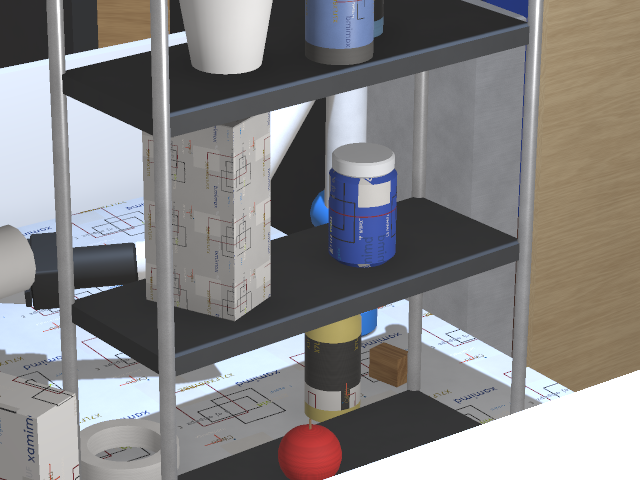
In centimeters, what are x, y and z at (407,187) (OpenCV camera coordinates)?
(14.0, -8.4, 351.7)

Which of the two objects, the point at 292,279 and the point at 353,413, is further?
the point at 353,413

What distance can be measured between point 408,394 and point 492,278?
3.836 feet

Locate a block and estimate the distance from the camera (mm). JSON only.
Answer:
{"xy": [388, 364], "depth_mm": 2372}

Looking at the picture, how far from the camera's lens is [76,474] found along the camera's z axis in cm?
194.0

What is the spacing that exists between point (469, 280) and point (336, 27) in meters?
1.552

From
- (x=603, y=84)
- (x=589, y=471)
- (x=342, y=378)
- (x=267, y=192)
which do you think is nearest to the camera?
(x=589, y=471)

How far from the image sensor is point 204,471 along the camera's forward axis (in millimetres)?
2162

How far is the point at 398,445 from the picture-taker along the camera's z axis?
2.214 metres

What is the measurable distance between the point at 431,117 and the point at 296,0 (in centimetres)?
31.1

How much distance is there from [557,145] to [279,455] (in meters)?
0.940

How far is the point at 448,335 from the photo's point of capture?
8.189 ft

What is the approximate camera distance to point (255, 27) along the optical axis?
1.900 m

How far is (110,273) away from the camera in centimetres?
231.1

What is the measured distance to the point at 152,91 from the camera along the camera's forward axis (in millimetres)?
1792

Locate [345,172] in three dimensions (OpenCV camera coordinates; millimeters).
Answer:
(24, -63, 2042)

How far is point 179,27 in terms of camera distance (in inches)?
138.15

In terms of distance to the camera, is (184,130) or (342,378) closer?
(184,130)

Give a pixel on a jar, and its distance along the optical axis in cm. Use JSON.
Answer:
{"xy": [362, 205], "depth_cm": 204.6}
